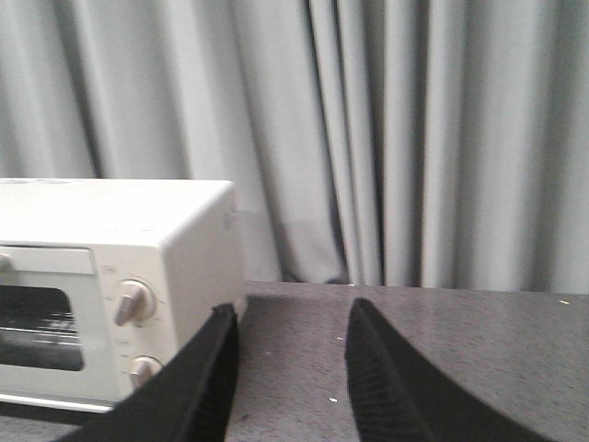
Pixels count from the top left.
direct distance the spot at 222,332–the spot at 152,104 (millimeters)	672
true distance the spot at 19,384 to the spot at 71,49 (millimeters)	504
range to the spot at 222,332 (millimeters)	97
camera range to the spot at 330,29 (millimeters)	640
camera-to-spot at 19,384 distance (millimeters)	444
